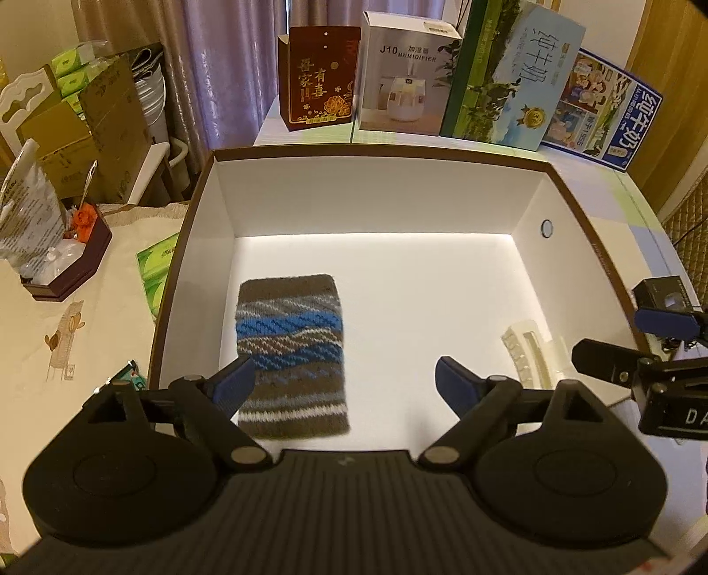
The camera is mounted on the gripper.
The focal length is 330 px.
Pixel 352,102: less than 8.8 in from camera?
No.
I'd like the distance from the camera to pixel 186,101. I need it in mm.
1181 mm.
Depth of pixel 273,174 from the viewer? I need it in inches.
11.1 in.
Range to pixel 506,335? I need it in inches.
11.3 in.
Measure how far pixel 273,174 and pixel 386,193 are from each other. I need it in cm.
11.0 cm.
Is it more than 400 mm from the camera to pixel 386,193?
No.
